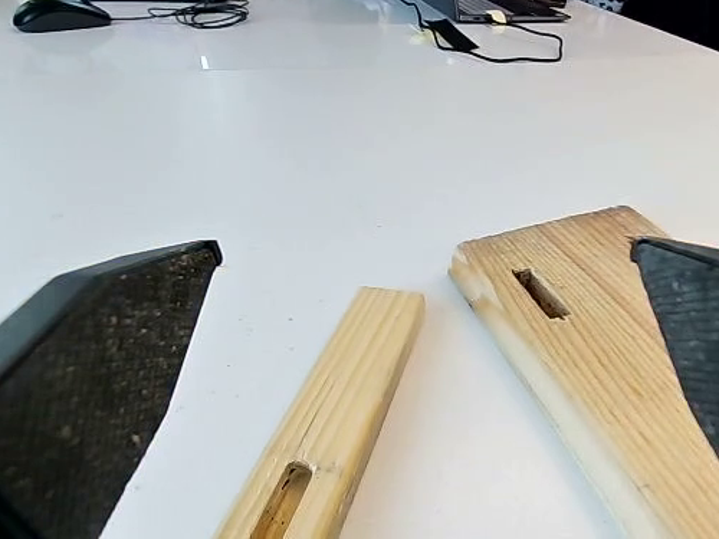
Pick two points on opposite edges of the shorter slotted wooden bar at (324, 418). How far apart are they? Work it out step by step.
Real span ≈ 3.6 cm
Endpoints: (294, 401), (373, 446)
Span in pixels = √((373 − 294)² + (446 − 401)²) = 91 px
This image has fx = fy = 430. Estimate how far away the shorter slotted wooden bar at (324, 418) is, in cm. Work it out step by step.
Depth = focal length × real span ÷ span in pixels = 430 × 3.6 ÷ 91 = 17.0 cm
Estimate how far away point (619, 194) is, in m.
0.359
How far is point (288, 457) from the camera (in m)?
0.156
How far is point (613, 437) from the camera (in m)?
0.165
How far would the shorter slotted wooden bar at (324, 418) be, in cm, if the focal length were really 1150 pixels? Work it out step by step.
Depth = focal length × real span ÷ span in pixels = 1150 × 3.6 ÷ 91 = 45.5 cm
